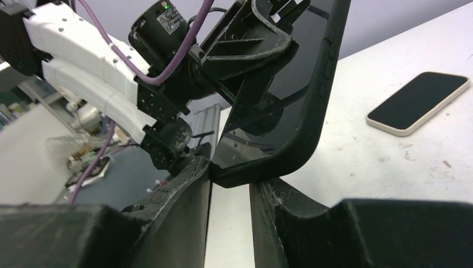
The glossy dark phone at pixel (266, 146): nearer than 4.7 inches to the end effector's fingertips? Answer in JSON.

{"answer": true}

